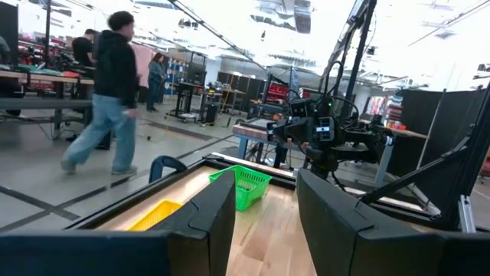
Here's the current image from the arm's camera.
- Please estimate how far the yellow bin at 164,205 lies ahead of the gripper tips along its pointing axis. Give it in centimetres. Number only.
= 26.2
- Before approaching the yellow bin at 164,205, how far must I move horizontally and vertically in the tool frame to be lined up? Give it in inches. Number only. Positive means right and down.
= [-6.0, 7.6]
